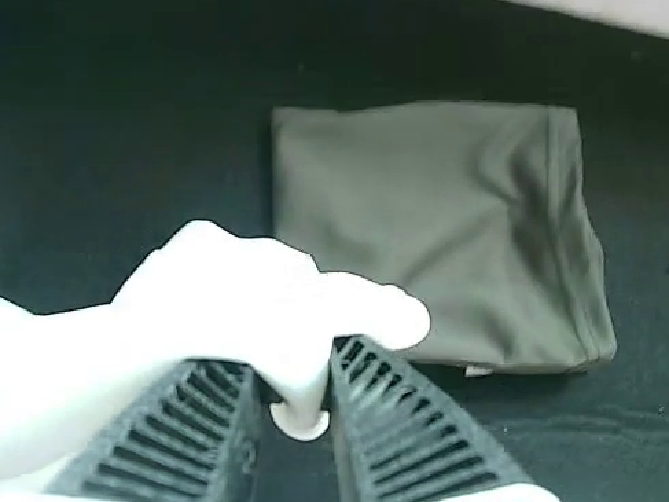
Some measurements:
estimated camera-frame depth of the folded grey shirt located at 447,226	33.3 centimetres.
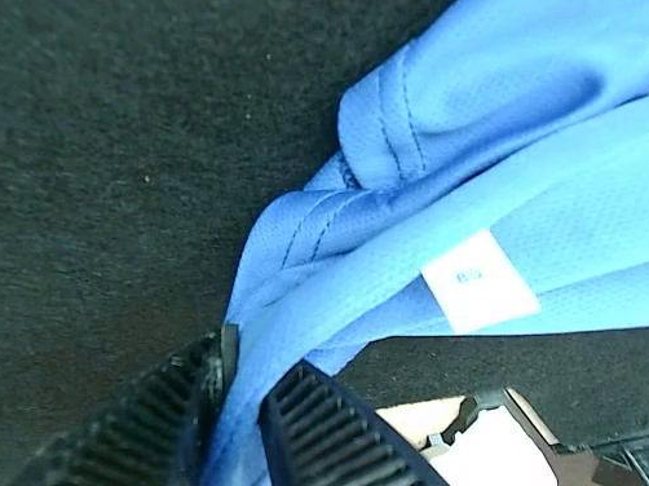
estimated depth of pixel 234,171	14.5 centimetres.
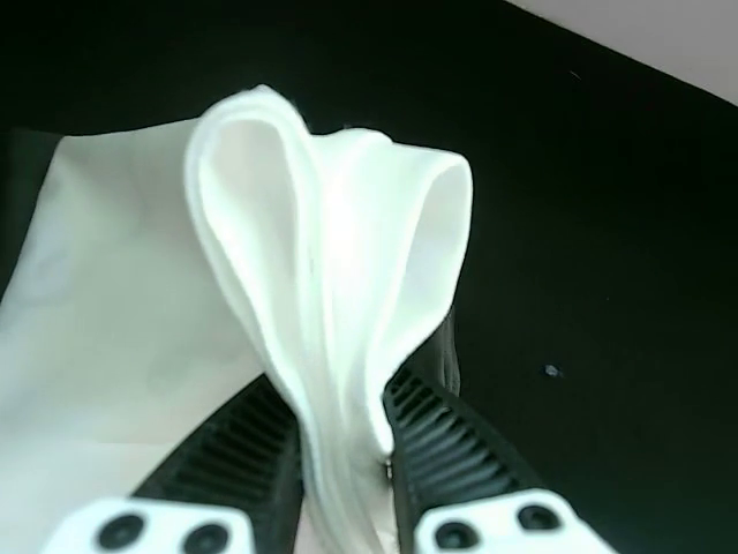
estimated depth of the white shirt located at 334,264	11.4 centimetres.
